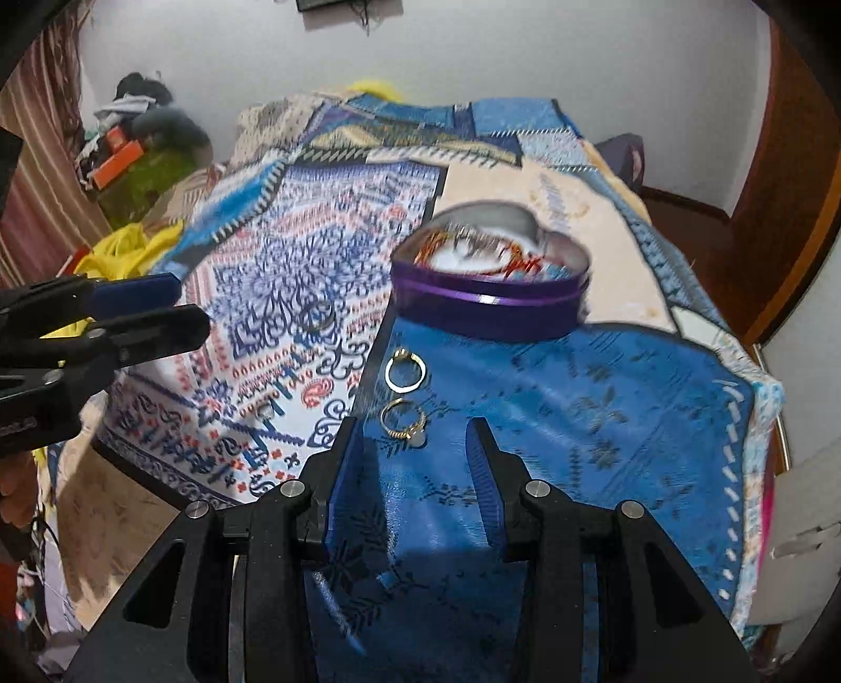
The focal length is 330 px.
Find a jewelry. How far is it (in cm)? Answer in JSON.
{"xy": [416, 437], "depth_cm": 13.1}
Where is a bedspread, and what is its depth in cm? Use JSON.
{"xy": [649, 404], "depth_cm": 10.7}
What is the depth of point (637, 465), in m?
0.10
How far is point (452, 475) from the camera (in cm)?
11.7
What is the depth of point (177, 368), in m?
0.14
